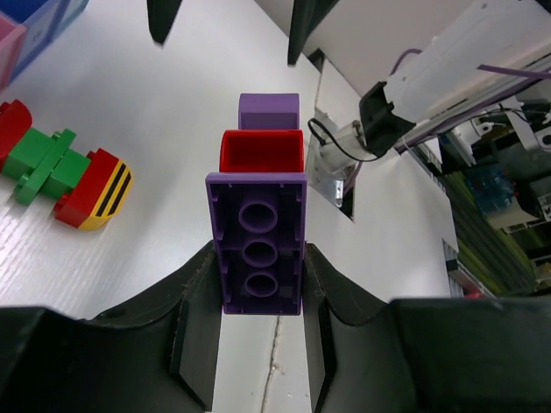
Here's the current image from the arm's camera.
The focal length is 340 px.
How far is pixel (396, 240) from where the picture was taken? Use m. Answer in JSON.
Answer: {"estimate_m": 0.712}
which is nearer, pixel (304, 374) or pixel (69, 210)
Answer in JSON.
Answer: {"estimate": "pixel (69, 210)"}
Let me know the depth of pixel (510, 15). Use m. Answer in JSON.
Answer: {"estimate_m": 0.366}
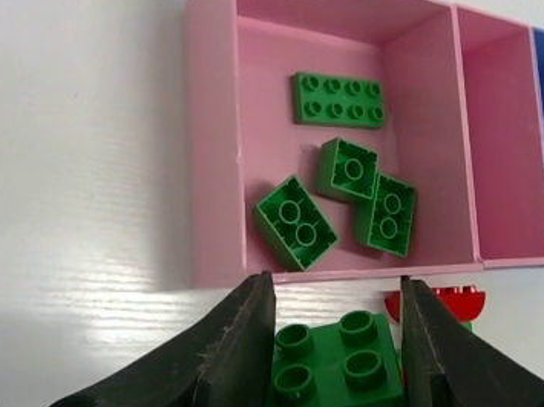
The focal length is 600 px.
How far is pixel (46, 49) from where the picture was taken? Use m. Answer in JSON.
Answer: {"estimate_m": 0.321}
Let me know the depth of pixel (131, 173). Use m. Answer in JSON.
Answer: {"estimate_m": 0.330}
